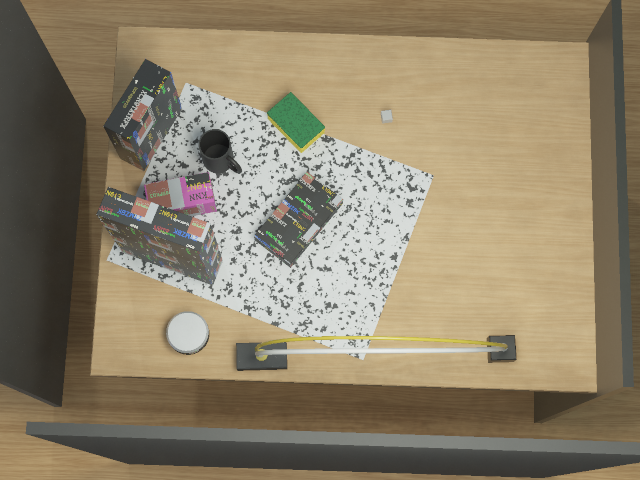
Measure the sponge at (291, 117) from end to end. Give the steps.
Actual span ~ 11.4 cm
Opposite edges: (278, 103), (314, 141)
Apparent span = sqrt((314 - 278)**2 + (141 - 103)**2) = 52 px
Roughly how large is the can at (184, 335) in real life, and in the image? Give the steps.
Actual span ~ 8.3 cm
Opposite edges: (173, 347), (202, 318)
Apparent span = sqrt((202 - 173)**2 + (347 - 318)**2) = 41 px
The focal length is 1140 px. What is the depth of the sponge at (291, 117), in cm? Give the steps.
Depth = focal length * actual span / apparent span = 1140 * 11.4 / 52 = 249.9 cm
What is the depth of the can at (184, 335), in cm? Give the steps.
Depth = focal length * actual span / apparent span = 1140 * 8.3 / 41 = 230.8 cm
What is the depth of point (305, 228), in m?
2.339
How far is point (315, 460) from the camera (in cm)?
238.5
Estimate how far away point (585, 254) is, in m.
2.375
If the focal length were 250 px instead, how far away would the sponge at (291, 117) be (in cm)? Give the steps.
Depth = focal length * actual span / apparent span = 250 * 11.4 / 52 = 54.8 cm
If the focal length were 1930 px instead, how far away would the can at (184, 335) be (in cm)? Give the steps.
Depth = focal length * actual span / apparent span = 1930 * 8.3 / 41 = 390.7 cm
